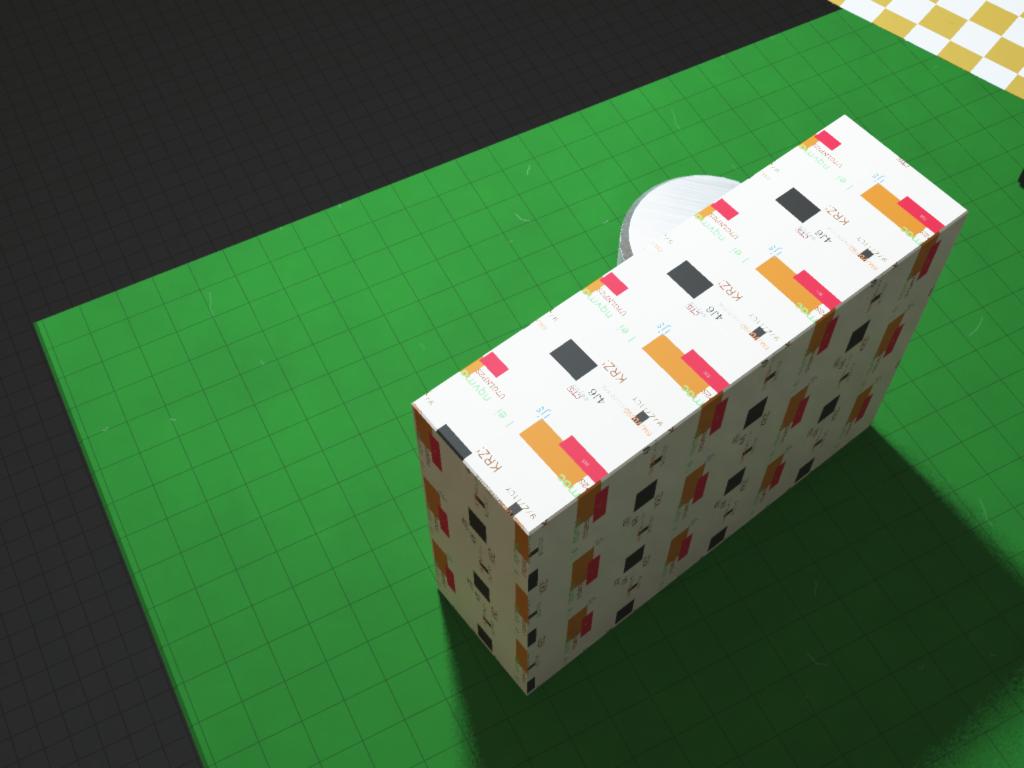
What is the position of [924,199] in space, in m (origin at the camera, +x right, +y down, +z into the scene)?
(0.154, -0.069, 0.478)

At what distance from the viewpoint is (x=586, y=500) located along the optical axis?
420 mm

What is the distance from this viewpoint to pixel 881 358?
21.20 inches

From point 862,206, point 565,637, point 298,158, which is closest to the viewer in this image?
point 862,206

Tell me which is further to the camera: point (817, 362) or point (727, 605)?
point (727, 605)

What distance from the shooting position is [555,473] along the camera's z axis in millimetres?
419

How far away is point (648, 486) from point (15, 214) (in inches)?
61.72

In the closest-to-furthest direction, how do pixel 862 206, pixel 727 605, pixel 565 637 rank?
pixel 862 206
pixel 565 637
pixel 727 605

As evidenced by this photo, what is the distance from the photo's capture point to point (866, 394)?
1.850 ft

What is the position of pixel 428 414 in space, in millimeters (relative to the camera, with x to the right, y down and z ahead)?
(-28, 10, 431)

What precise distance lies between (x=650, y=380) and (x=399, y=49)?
163.3 centimetres

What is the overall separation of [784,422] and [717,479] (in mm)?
36

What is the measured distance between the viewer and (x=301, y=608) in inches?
22.16

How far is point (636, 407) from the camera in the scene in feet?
1.416

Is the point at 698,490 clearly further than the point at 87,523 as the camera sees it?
No

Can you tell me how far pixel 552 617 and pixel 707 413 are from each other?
10.5 centimetres

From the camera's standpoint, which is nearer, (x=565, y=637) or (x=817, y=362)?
(x=817, y=362)

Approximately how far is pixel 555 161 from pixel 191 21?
147.9 cm

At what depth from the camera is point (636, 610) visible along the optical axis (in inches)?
22.10

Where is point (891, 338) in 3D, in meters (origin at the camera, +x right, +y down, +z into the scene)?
(0.156, -0.019, 0.527)

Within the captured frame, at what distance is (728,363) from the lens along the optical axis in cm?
44.1

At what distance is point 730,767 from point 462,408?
20.5cm

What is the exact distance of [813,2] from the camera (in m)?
2.021
